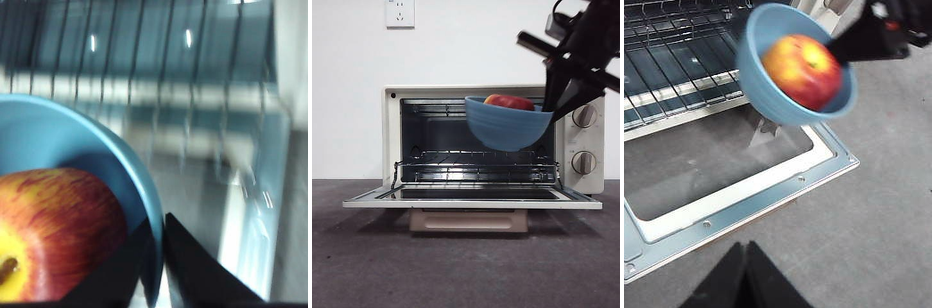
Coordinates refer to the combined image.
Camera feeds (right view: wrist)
In the comparison between the surface at (816, 71) and the surface at (745, 292), the closer to the camera is the surface at (745, 292).
The nearer to the camera, of the lowered door at pixel (722, 209) and the surface at (660, 14), is the lowered door at pixel (722, 209).
Depth comparison of the surface at (804, 114) and the surface at (876, 102): the farther is the surface at (876, 102).
Comparing how far the surface at (919, 264) and the bowl at pixel (761, 92) are from the camera, the farther is the surface at (919, 264).
